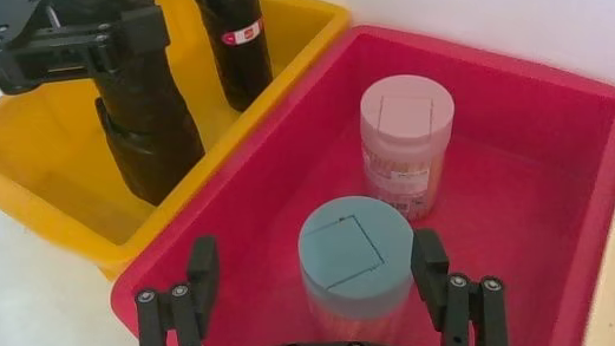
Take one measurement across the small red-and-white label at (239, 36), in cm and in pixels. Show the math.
Real size ≈ 2.8 cm
Endpoints: (224, 43), (260, 28)
Size in pixels = √((260 - 224)² + (43 - 28)²) = 39 px
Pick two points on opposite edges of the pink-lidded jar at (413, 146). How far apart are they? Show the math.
Real size ≈ 4.5 cm
Endpoints: (362, 139), (446, 152)
Size in pixels = √((446 - 362)² + (152 - 139)²) = 85 px
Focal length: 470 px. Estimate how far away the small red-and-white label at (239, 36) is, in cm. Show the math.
Distance from the camera = focal length · real size / size in pixels = 470 · 2.8 / 39 = 33.7 cm
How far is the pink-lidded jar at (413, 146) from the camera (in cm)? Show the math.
Distance from the camera = focal length · real size / size in pixels = 470 · 4.5 / 85 = 24.9 cm
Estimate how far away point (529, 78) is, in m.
0.276
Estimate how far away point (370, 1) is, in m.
0.337
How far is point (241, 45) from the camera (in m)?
0.332
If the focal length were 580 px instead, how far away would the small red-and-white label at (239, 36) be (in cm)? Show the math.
Distance from the camera = focal length · real size / size in pixels = 580 · 2.8 / 39 = 41.6 cm
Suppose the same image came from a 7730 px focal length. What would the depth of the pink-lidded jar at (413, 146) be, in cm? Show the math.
Distance from the camera = focal length · real size / size in pixels = 7730 · 4.5 / 85 = 409.2 cm
